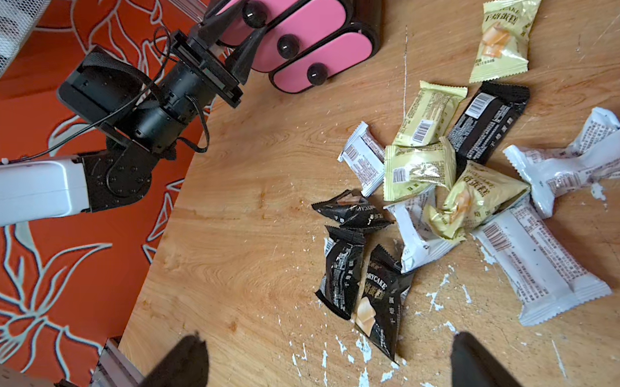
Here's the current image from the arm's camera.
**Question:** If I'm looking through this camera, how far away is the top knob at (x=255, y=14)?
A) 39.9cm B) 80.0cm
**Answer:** A

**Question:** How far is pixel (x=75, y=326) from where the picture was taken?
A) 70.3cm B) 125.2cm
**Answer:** A

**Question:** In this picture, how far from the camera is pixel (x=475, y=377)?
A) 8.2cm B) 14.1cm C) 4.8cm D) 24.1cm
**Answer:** A

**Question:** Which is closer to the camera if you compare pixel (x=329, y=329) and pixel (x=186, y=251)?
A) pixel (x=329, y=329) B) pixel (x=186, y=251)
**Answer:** A

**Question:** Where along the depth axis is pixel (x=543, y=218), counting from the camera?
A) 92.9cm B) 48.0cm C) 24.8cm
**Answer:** C

